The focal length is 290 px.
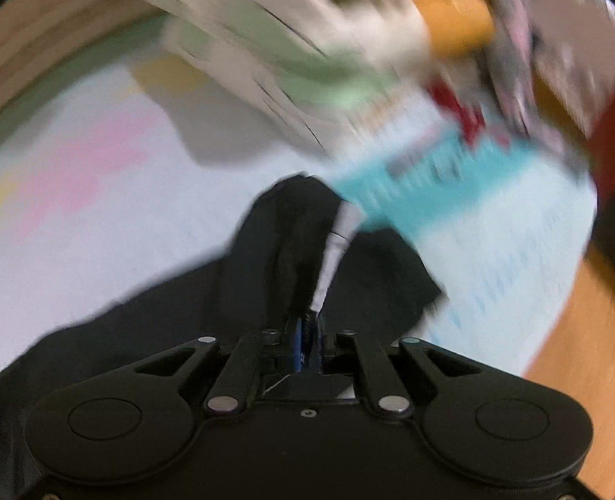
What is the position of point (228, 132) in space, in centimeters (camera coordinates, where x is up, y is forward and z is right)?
(14.1, 32.1, -9.5)

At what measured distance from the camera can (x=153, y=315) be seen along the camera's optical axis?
22.8 centimetres

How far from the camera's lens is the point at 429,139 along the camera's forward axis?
32.4 centimetres

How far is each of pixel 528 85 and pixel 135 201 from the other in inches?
23.17

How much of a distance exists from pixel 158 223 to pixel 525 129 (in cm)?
53.7

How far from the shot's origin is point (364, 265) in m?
0.25

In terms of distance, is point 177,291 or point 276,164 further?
point 276,164

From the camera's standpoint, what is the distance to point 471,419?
1.81 inches

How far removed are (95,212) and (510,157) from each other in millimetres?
554

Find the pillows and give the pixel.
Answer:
[291,74]

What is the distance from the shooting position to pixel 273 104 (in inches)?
11.01

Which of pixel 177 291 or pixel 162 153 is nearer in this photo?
pixel 177 291

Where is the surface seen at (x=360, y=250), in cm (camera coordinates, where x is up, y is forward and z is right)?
(-0.1, 25.2, 4.6)

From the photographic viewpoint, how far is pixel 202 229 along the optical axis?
262 mm

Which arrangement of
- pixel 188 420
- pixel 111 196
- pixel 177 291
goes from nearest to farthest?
pixel 188 420 < pixel 177 291 < pixel 111 196

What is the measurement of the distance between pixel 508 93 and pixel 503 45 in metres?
0.08

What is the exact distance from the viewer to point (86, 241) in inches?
10.43

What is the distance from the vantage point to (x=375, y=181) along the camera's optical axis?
0.29m
